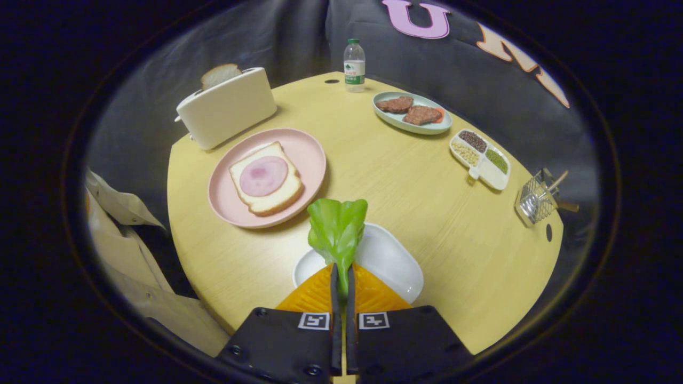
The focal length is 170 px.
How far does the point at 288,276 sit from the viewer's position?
0.631 feet

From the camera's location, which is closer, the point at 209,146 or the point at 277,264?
the point at 277,264

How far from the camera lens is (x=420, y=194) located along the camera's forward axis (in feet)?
0.844

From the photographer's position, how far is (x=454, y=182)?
26.8 centimetres

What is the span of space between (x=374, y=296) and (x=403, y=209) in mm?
173

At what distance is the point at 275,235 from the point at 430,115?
1.399 feet

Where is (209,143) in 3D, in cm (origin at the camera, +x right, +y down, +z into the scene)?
(-31.5, -14.8, 29.3)

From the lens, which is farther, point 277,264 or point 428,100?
point 428,100

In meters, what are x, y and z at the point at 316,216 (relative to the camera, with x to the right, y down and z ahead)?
(-0.026, 0.017, 0.150)

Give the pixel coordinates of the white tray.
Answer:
[395,261]

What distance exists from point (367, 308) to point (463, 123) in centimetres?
53.7

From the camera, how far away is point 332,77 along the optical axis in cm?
55.1

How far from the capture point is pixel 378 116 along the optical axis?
369 millimetres

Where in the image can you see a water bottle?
(354, 65)

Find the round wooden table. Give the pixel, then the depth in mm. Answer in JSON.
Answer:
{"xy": [373, 176], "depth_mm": 275}

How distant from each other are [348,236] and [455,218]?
0.637 feet

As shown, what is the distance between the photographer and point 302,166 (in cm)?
26.9

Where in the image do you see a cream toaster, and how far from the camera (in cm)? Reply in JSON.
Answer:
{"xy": [227, 109], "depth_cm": 25.9}

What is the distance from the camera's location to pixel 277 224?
211 mm

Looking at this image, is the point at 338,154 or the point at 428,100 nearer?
the point at 338,154

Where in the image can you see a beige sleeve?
(128,240)

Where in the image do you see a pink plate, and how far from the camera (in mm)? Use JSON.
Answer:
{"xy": [309, 154], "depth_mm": 277}

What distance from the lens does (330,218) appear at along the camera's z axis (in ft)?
0.481
